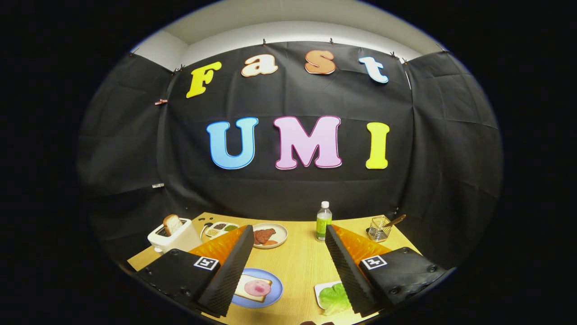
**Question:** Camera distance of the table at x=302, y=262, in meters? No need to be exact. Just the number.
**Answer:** 0.42

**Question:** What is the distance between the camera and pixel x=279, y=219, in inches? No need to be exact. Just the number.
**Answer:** 32

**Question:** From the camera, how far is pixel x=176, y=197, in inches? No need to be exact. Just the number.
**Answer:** 32

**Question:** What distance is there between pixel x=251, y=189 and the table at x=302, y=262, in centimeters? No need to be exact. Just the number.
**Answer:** 51

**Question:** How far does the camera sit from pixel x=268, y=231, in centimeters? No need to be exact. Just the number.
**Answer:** 61

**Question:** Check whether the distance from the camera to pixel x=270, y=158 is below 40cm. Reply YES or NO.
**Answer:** NO

